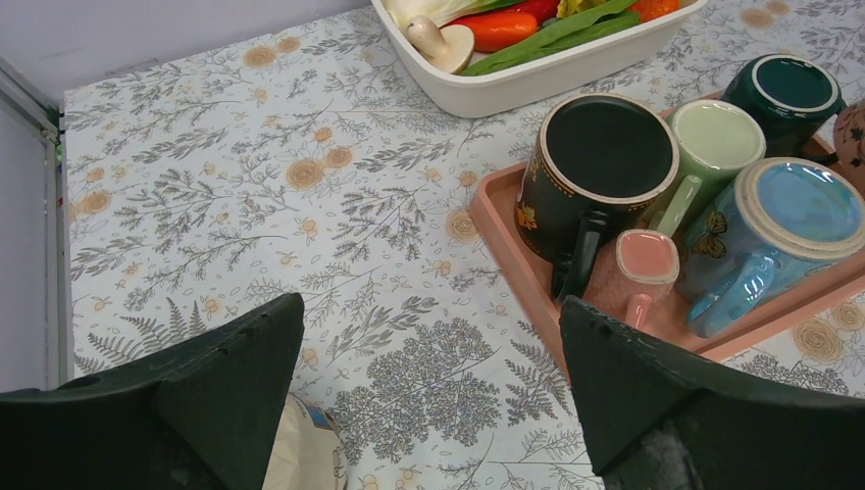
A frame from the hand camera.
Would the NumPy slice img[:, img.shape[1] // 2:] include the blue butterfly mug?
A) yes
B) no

A)

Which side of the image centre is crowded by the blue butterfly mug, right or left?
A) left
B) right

B)

